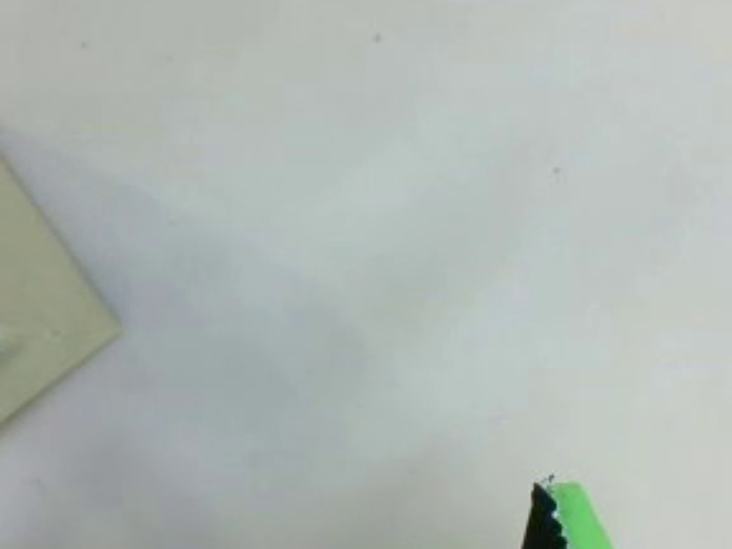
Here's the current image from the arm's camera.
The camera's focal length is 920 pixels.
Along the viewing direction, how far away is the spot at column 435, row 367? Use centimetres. Approx. 24.1 centimetres
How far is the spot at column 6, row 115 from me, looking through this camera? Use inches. Approx. 9.5 inches
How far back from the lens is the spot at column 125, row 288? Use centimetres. Approx. 24.0 centimetres
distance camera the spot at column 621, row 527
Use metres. Approx. 0.239 metres
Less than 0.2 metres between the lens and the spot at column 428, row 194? No
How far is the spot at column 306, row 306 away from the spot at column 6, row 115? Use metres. Approx. 0.100 metres
